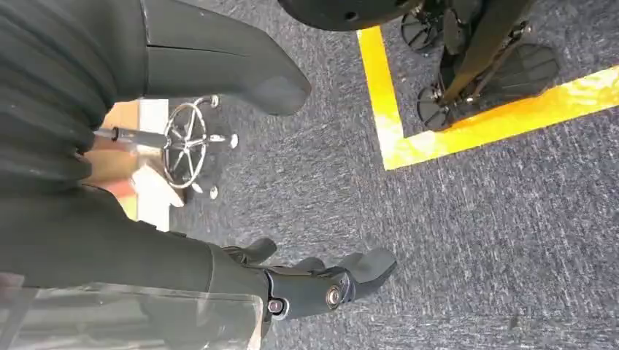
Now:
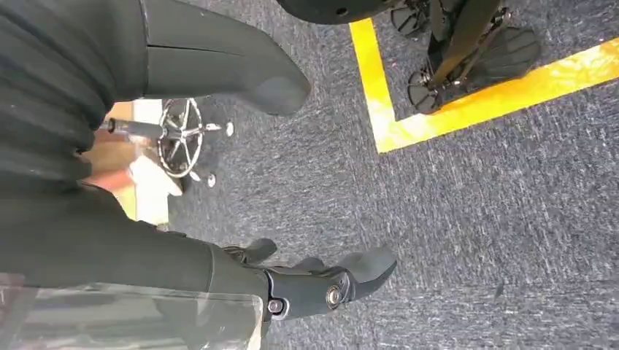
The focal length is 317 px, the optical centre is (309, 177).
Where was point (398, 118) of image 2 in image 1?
[406, 135]
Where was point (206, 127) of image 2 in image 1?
[210, 139]
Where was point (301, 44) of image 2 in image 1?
[309, 57]
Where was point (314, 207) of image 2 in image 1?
[318, 224]
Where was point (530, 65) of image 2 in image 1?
[547, 84]
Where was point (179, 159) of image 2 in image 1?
[182, 170]
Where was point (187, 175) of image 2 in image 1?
[190, 186]
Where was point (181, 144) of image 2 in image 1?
[184, 155]
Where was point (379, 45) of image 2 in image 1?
[388, 60]
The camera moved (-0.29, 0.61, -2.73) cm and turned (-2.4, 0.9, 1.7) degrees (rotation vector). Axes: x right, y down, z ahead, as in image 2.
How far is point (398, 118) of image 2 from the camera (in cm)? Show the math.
Match in image 1: (406, 135)
Lens distortion: small
With the camera's turn undone = (406, 135) rotated by (2.4, -0.9, -1.7) degrees = (400, 119)
Disparity in x = 400 - 398 = 2 px, too small to triangulate
Depth by eye ≈ 74.2 cm
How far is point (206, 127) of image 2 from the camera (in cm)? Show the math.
Match in image 1: (210, 139)
Lens distortion: small
With the camera's turn undone = (210, 139) rotated by (2.4, -0.9, -1.7) degrees = (203, 128)
Disparity in x = 203 - 206 = -3 px, too small to triangulate
Depth by eye ≈ 113.5 cm
